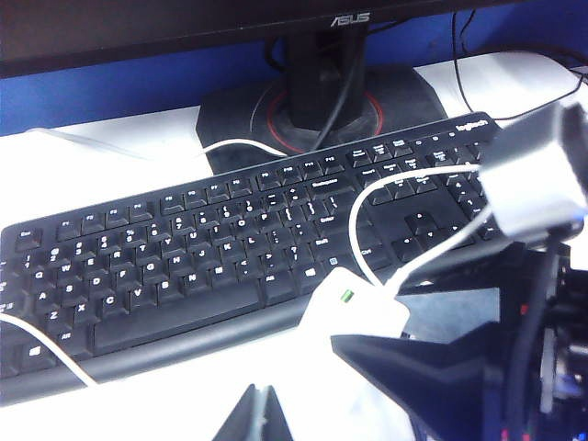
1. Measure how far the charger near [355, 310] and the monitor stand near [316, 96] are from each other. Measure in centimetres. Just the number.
25.9
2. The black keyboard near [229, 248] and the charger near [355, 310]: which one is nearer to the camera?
charger
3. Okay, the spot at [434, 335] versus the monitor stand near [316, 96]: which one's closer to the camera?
spot at [434, 335]
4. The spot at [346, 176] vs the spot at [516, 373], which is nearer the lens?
spot at [516, 373]
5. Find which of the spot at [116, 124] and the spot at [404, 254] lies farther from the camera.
spot at [116, 124]
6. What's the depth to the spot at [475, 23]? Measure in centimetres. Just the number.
50.9
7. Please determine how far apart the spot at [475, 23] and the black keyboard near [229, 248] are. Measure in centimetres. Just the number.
42.1
